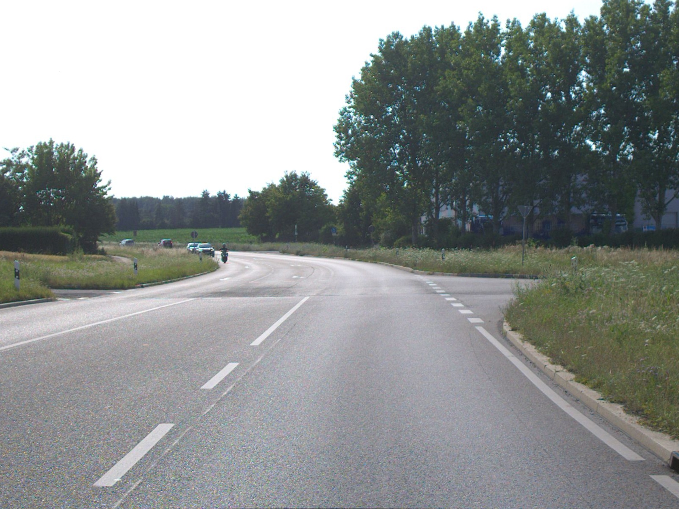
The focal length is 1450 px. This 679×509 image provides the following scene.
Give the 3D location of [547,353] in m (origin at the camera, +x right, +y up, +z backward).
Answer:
(2.65, -1.25, -18.59)

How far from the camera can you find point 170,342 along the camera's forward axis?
21434mm

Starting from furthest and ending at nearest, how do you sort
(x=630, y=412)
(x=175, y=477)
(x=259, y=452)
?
(x=630, y=412), (x=259, y=452), (x=175, y=477)

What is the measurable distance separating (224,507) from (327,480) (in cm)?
114

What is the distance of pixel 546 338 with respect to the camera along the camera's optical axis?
19668 mm

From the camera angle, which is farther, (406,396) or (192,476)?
(406,396)

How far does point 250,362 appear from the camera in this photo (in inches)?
716

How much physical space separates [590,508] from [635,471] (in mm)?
1356

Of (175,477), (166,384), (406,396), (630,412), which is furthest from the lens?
(166,384)

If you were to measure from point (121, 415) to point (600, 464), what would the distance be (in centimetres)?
447

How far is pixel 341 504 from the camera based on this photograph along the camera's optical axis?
8.50 meters

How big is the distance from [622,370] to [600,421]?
2.21 metres

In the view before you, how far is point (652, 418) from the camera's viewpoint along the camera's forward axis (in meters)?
11.8

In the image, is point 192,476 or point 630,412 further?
point 630,412

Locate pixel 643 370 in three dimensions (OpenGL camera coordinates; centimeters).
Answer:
(305, -116, -1459)

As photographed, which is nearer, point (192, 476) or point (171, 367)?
point (192, 476)

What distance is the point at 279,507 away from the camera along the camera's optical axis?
27.4ft

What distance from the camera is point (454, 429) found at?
11936 millimetres

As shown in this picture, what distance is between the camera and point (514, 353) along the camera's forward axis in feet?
65.7

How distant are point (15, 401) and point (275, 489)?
5.34 m

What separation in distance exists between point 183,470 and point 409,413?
3.66 meters

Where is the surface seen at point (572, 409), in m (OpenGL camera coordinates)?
(2.15, -1.43, -13.45)

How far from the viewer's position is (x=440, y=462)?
10.2 meters
